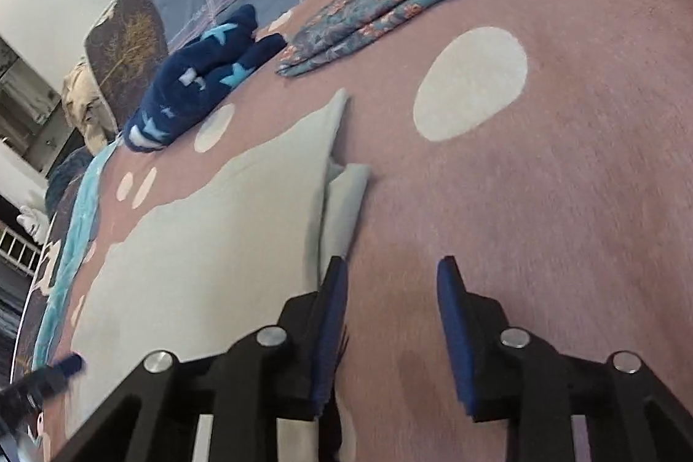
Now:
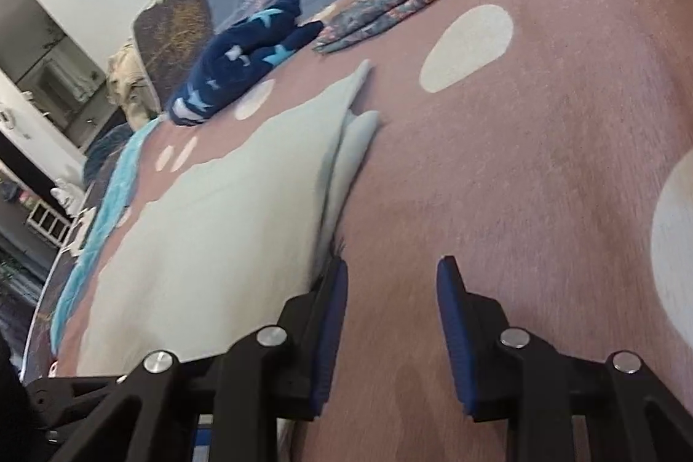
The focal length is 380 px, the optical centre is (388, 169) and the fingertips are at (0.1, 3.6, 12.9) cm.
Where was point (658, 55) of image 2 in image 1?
out of view
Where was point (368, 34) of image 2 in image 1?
[338, 55]
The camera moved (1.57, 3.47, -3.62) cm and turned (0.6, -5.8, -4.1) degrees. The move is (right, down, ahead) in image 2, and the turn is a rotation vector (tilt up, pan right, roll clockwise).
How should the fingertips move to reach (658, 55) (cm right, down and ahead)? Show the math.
In image 1: out of view, so can't triangulate
Depth ≈ 11.2 cm
Right of the camera ≈ 10.2 cm
Down from the camera ≈ -4.3 cm
From the fingertips = (right, down, depth) − fingertips = (10.2, -4.3, 11.2) − (0.1, 3.6, 12.9) = (10.1, -7.9, -1.7) cm
Is that point where the fingertips would close? no
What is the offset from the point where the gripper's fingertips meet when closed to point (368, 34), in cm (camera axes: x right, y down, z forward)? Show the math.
In image 1: (338, 55)
Lens distortion: too large to triangulate
Depth ≈ 33.9 cm
Right of the camera ≈ -2.0 cm
Down from the camera ≈ -12.6 cm
From the fingertips = (right, down, depth) − fingertips = (-2.0, -12.6, 33.9) − (0.1, 3.6, 12.9) = (-2.1, -16.2, 21.0) cm
Is that point where the fingertips would close? no
